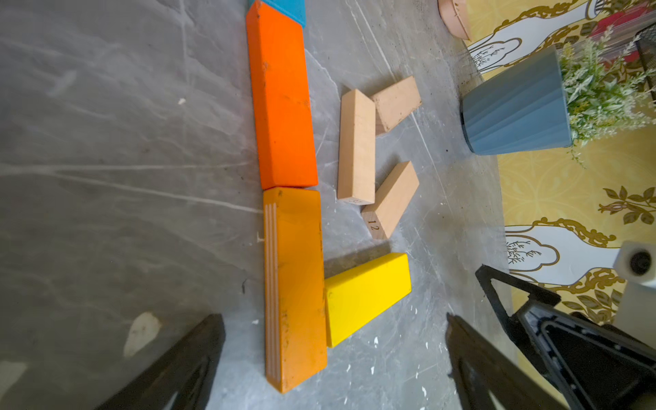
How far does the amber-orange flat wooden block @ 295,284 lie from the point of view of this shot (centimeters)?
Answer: Approximately 11.2 cm.
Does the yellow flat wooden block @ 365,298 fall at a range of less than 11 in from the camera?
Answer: yes
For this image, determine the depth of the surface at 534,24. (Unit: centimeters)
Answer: It's 47.6 cm away.
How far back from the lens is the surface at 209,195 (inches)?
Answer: Around 4.0 in.
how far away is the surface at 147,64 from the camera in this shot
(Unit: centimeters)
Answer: Roughly 9.1 cm from the viewpoint.
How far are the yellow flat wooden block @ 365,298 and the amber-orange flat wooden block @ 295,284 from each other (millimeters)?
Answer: Approximately 55 mm.
